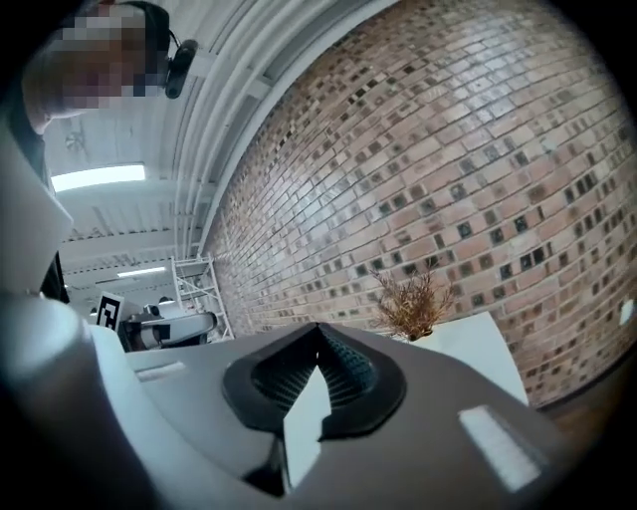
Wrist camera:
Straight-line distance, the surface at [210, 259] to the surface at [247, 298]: 130.9 centimeters.
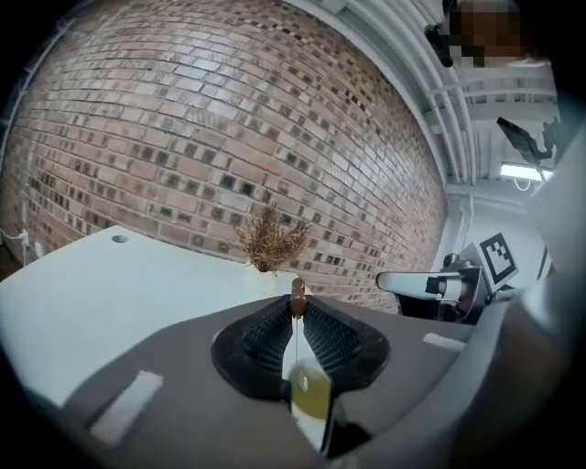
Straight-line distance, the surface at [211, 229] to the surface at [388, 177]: 107.0 centimeters.
